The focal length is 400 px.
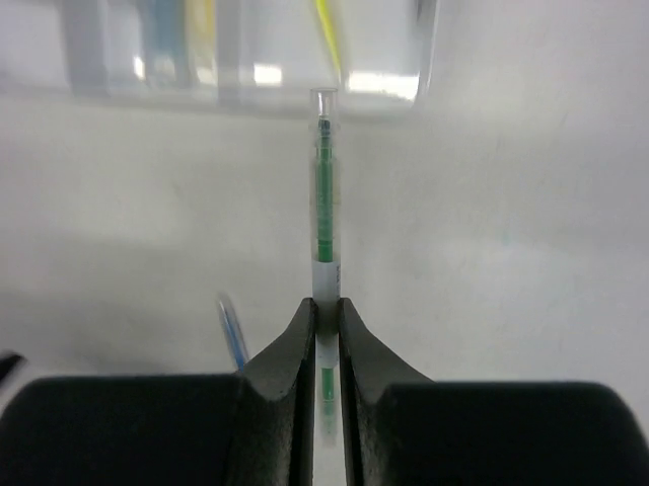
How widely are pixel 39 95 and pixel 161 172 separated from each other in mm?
85

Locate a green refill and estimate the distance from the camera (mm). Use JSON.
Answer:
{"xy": [323, 203], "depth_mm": 157}

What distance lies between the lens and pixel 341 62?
0.210 meters

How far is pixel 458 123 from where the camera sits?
0.703 feet

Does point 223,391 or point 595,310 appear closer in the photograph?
point 223,391

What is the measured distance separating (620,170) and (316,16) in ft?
0.593

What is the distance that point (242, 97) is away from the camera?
0.730 ft

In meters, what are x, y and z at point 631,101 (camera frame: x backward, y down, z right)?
(-0.201, -0.076, 0.153)

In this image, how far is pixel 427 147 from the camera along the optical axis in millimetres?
220

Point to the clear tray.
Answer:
(244, 61)

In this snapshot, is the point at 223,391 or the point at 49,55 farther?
the point at 49,55

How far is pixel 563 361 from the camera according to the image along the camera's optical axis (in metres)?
0.250

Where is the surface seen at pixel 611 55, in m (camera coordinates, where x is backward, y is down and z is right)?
(-0.196, -0.097, 0.139)

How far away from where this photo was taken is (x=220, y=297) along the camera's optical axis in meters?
0.265

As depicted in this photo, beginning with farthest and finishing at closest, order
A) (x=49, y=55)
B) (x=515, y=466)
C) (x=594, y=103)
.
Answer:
(x=49, y=55) > (x=594, y=103) > (x=515, y=466)

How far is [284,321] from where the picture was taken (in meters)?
0.265

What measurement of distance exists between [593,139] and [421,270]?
4.56 inches

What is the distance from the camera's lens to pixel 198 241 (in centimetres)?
25.4

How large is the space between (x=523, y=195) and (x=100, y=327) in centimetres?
29.4
